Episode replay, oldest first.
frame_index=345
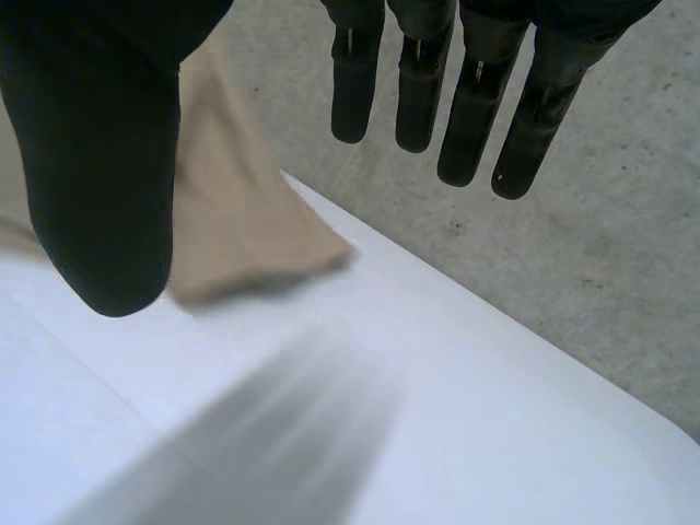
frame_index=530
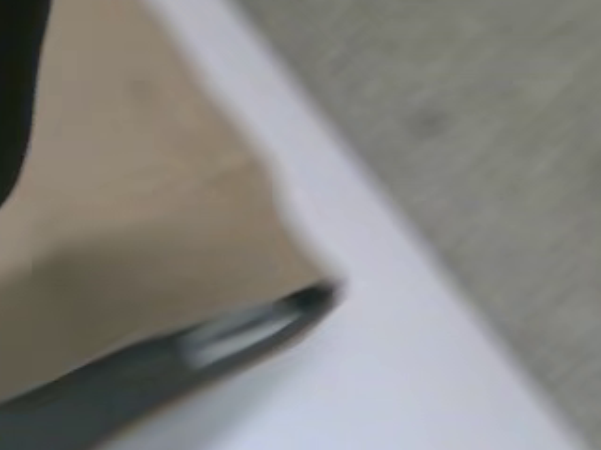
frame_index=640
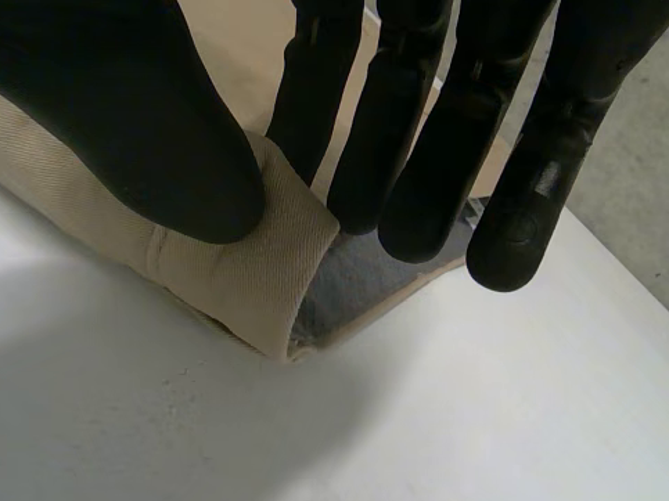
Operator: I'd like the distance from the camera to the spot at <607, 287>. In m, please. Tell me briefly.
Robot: Somewhere near 0.509 meters.
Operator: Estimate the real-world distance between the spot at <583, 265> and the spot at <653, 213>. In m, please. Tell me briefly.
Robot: That's roughly 0.129 meters.
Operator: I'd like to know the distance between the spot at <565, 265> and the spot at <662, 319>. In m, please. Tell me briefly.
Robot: About 0.144 meters.
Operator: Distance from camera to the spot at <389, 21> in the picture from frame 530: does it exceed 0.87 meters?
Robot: no
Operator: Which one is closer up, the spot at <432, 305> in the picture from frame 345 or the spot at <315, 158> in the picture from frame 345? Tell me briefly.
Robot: Going with the spot at <432, 305> in the picture from frame 345.
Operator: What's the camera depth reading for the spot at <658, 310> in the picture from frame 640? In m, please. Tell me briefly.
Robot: Its depth is about 0.547 meters.
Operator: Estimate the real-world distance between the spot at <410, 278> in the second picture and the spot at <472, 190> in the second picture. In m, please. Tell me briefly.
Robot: roughly 0.090 meters
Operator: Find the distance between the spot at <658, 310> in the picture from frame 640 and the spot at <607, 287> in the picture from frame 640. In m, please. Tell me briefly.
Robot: It comes to 0.086 meters.
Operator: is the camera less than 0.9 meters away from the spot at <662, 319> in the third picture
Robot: yes
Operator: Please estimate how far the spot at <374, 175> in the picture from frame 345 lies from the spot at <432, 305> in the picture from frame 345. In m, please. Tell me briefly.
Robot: The distance is about 0.249 meters.
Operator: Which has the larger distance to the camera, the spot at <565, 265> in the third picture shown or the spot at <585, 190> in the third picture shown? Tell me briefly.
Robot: The spot at <585, 190> in the third picture shown, I'd say.
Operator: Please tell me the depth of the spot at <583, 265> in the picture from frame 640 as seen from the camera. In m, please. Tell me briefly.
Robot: Depth: 0.510 meters.
